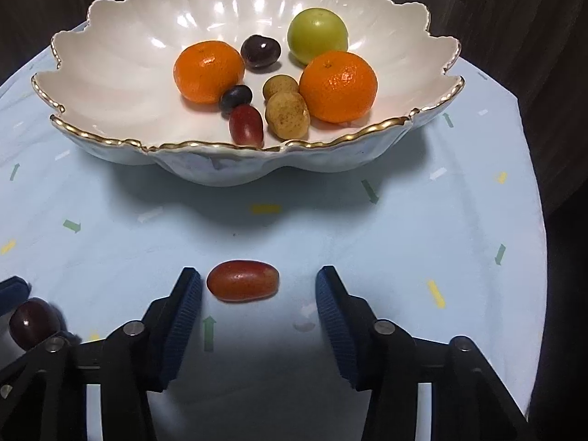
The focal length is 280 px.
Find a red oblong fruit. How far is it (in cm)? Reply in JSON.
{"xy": [234, 279], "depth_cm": 11.5}
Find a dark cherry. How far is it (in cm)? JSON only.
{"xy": [259, 51], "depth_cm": 18.7}
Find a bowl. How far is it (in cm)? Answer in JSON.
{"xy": [111, 93], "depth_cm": 17.3}
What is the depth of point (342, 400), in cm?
9.3
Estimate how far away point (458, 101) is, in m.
0.193
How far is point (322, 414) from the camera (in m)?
0.091
